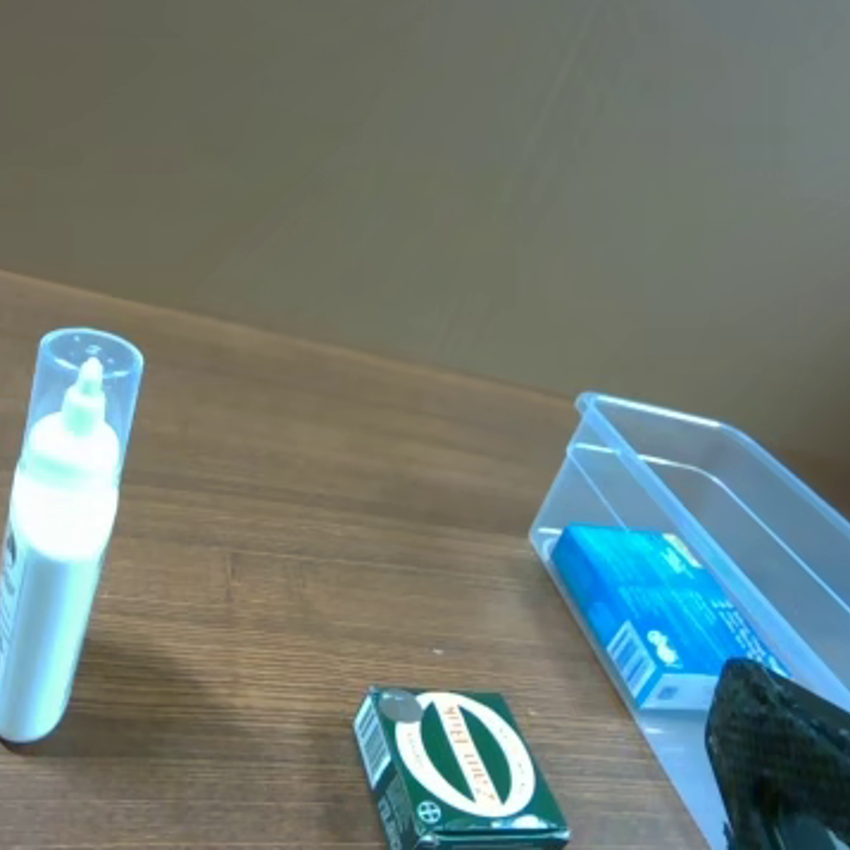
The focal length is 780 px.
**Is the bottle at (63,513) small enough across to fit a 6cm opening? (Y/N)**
Y.

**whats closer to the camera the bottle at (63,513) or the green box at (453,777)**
bottle

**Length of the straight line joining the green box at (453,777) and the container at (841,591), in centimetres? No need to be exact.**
26

